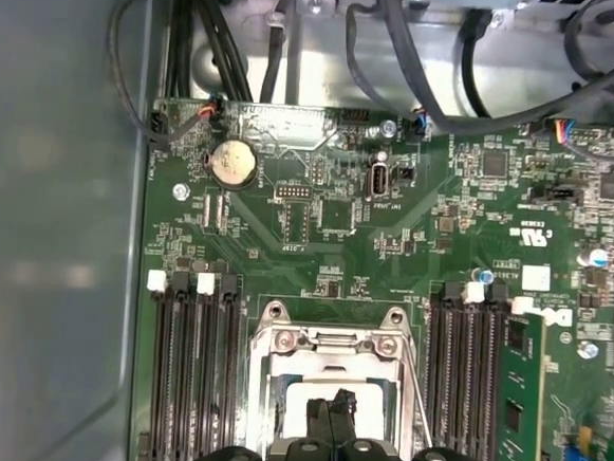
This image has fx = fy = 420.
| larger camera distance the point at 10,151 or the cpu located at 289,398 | The cpu located at 289,398 |
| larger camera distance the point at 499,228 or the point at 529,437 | The point at 499,228 |
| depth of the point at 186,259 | 19.1 centimeters |
